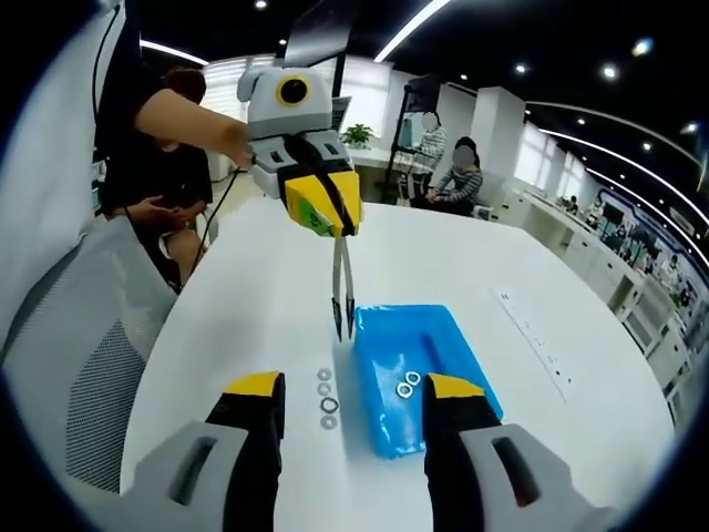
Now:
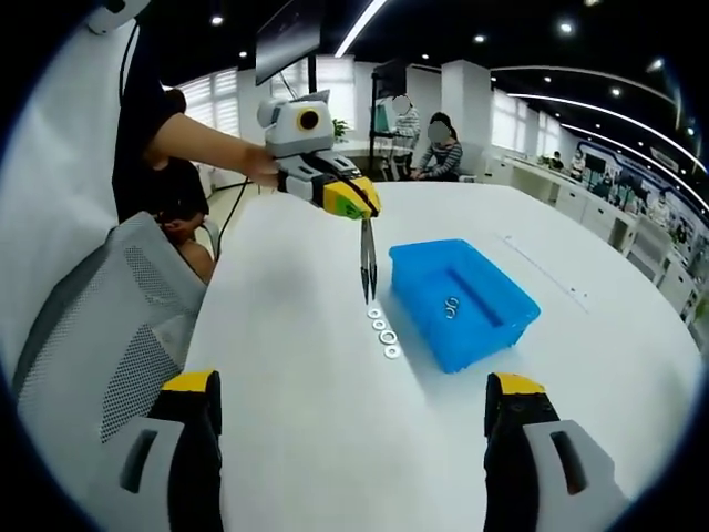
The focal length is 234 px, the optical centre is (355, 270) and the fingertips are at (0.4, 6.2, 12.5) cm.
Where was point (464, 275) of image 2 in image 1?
[438, 346]
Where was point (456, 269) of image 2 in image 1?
[431, 336]
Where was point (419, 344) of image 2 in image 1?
[360, 419]
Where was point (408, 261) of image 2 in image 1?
[375, 322]
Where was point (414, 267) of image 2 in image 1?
[381, 329]
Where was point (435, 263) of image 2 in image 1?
[407, 328]
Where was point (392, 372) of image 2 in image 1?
[323, 444]
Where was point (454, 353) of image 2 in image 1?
[394, 440]
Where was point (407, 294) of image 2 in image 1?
[365, 358]
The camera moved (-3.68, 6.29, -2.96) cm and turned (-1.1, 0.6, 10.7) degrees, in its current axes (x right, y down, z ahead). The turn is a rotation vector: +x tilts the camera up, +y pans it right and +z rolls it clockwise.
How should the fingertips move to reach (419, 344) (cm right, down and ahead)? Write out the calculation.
Same point in image 1: (360, 419)
Lens distortion: too large to triangulate
Estimated depth ≈ 22.9 cm
Right of the camera ≈ 6.6 cm
Down from the camera ≈ 7.6 cm
Offset = (right, down, depth) - fingertips = (6.6, 7.6, 22.9) - (0.4, 6.2, 12.5) = (6.2, 1.4, 10.4) cm
Would closing now pinch that exact spot? no
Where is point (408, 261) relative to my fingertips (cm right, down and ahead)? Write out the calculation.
Same point in image 1: (375, 322)
Lens distortion: small
Without the rotation = (375, 322) rotated by (1.1, -0.6, -10.7) degrees = (381, 313)
Disparity in y = 313 - 261 = 52 px
Pixels from centre = 313 - 270 = 43 px
Depth = (focal length * move down - pixels from centre * move ahead) / disparity = (234 * 6.29 - 43 * (-2.96)) / 52 = (1471.86 - (-127.28)) / 52 = 1599.14 / 52 = 30.8 cm
Right of the camera = (x - centre x) * depth / focal length = (408 - 355) * 30.8 / 234 = 7.0 cm
Down from the camera = (y - centre y) * depth / focal length = (261 - 270) * 30.8 / 234 = -1.2 cm
Offset = (right, down, depth) - fingertips = (7.0, -1.2, 30.8) - (0.4, 6.2, 12.5) = (6.6, -7.4, 18.3) cm
Would closing now pinch that exact spot? no
